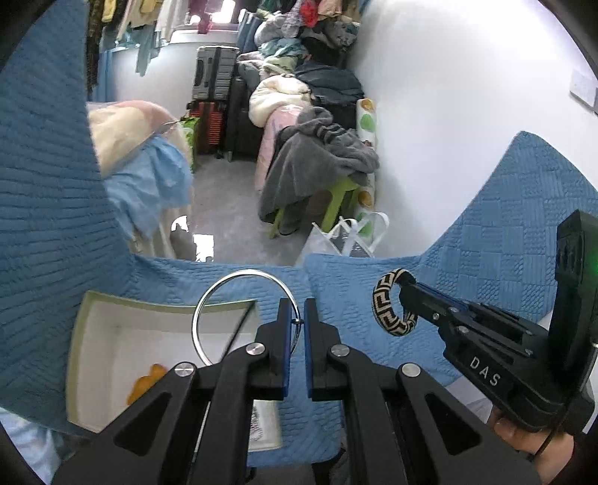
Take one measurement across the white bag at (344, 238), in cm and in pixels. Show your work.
Actual size ≈ 28.8 cm
Edge pixels: (305, 243), (385, 233)
Size in the image = √((385 - 305)² + (243 - 233)²) = 81 px
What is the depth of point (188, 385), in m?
0.059
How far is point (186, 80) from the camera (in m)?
1.443
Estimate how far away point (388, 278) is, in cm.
15.1
